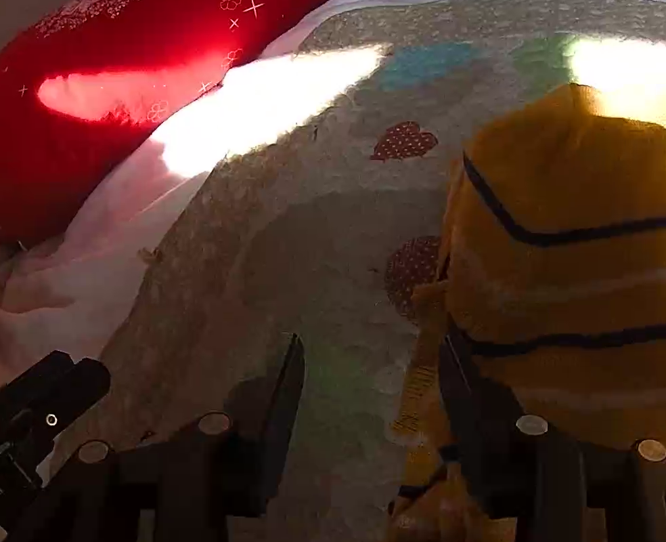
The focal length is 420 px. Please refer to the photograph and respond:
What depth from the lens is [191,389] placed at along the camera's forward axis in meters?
0.259

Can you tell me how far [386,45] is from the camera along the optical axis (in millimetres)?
374

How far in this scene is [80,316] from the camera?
380 millimetres

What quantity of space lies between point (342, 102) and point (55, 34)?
48.4 cm

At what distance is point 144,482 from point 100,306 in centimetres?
36.3

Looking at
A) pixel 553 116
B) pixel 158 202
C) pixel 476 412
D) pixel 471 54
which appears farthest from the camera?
pixel 158 202

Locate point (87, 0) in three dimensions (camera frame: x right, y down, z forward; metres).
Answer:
(-0.404, -0.412, 0.471)

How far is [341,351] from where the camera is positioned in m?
0.227

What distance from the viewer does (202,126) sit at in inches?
19.42

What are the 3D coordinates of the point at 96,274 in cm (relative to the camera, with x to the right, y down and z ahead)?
(-26.1, 0.8, 40.6)

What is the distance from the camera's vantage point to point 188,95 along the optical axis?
1.789 ft

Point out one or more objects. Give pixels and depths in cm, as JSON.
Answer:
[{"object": "yellow knitted garment", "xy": [597, 284], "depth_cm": 12.2}, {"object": "patterned quilt", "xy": [266, 258], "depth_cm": 29.4}]

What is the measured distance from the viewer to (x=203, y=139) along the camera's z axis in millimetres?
467

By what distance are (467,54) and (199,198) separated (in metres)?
0.274

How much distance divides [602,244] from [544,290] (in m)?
0.028

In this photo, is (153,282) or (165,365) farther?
(153,282)

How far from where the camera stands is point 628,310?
11.1 centimetres

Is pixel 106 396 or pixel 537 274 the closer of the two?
pixel 537 274
